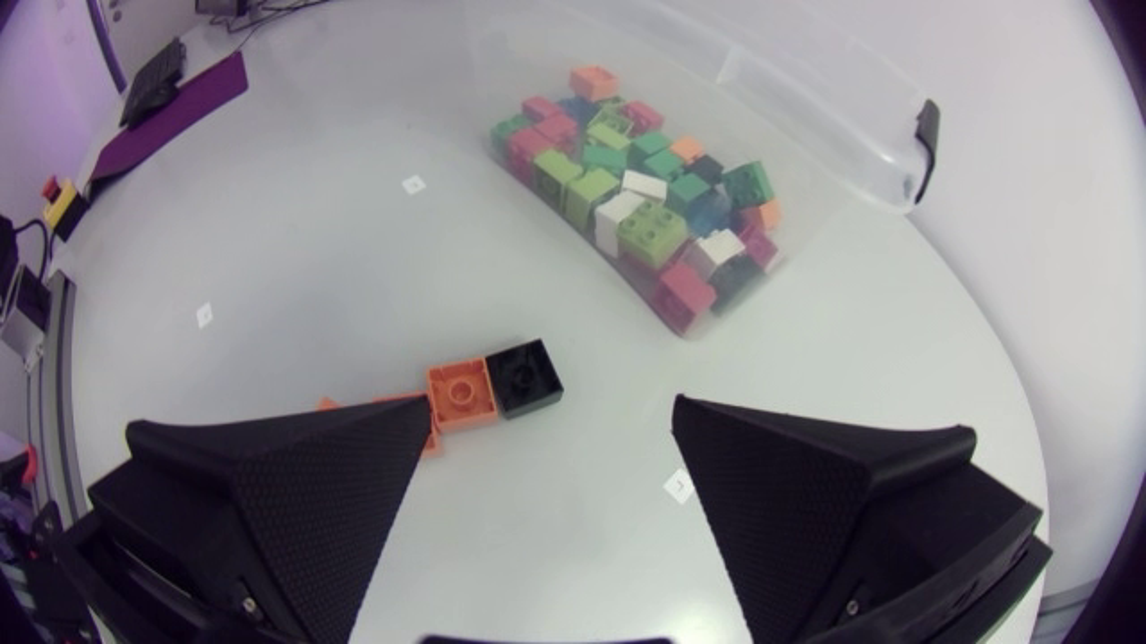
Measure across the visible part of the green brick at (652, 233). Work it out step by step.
Real span ≈ 3.1 cm
Edge pixels: (632, 212), (672, 253)
Apparent span = √((672 − 632)² + (253 − 212)²) = 57 px
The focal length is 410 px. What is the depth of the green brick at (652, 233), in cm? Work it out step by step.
Distance = focal length × real span ÷ apparent span = 410 × 3.1 ÷ 57 = 22.3 cm
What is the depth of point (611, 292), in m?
0.263
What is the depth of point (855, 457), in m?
0.041
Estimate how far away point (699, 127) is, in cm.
14.0
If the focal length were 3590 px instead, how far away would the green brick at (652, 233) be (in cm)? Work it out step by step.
Distance = focal length × real span ÷ apparent span = 3590 × 3.1 ÷ 57 = 195.2 cm
